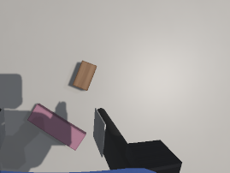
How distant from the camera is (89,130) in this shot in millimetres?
281

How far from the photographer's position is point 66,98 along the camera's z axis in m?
0.278

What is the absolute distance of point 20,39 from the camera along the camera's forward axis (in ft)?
0.891

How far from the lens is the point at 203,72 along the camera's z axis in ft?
0.967

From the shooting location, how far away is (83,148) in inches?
11.03

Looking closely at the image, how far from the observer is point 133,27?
0.937ft

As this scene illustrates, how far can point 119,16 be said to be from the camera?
0.284 meters

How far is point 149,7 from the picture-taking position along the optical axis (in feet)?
0.944
